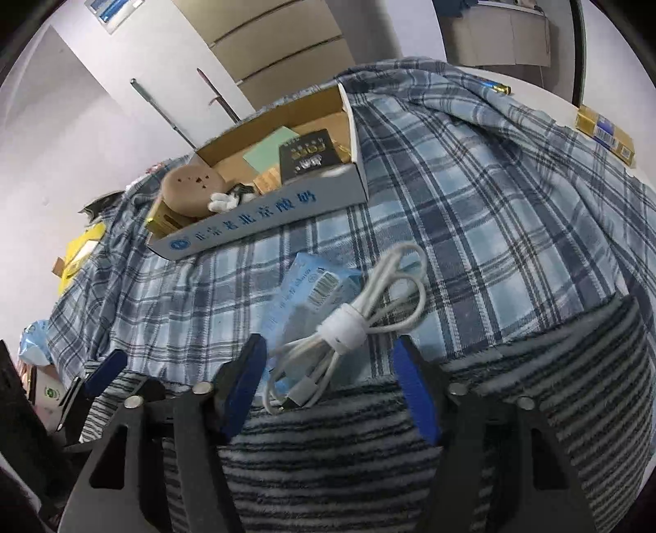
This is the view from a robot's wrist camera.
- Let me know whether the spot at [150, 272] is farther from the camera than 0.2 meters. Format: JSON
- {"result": true}
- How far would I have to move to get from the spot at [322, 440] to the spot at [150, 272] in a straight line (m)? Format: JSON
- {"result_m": 0.316}
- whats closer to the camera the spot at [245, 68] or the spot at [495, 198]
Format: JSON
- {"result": "spot at [495, 198]"}
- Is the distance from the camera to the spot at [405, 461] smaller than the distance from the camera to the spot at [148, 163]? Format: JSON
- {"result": true}
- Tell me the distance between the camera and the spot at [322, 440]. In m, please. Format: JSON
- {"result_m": 0.090}
